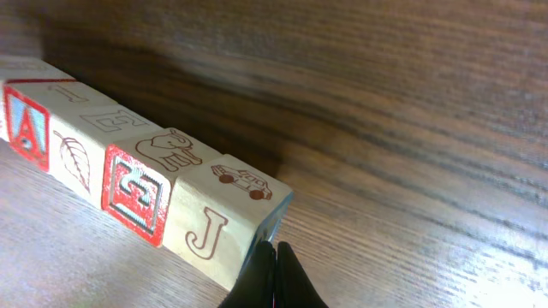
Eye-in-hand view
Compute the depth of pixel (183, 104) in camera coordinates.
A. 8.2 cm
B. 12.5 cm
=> B
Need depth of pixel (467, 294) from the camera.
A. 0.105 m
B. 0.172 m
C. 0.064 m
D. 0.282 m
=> A
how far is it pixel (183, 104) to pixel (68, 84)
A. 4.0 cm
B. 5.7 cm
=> B
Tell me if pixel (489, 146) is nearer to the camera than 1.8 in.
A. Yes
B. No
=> B
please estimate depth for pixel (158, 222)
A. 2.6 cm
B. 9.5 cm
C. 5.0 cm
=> B
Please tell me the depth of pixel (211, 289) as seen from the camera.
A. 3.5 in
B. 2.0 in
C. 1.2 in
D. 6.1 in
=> D
